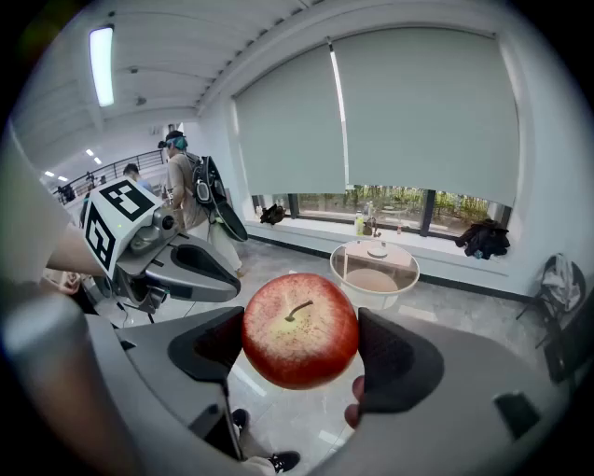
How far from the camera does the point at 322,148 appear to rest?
4.901 feet

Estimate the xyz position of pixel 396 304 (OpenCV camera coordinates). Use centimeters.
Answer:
(91.6, 61.3, 105.8)

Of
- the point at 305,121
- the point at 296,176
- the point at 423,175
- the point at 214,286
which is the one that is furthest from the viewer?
the point at 296,176

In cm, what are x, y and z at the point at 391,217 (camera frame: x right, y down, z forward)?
(117.4, -25.2, 155.3)

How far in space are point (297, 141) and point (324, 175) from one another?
584mm

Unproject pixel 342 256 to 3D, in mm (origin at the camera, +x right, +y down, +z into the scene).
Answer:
(365, 145, 1086)

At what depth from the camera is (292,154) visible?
1.752 meters

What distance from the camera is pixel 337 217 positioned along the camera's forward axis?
1927mm

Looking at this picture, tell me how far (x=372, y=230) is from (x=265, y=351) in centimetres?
163.9

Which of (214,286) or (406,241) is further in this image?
(406,241)

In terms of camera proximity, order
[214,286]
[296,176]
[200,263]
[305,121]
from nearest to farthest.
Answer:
[214,286], [200,263], [305,121], [296,176]

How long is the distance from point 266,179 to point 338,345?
8.075 ft

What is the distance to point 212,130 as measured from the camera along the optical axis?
2227 mm

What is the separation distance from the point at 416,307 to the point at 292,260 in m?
1.566

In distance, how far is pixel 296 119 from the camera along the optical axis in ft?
4.869

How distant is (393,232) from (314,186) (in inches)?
44.11

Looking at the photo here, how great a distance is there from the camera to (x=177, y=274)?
122 mm

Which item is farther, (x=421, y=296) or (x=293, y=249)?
(x=293, y=249)

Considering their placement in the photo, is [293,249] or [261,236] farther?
[261,236]

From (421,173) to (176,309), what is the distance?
2928 millimetres

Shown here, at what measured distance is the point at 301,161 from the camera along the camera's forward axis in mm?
1722

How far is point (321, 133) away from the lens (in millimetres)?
1414

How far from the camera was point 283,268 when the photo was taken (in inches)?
73.18
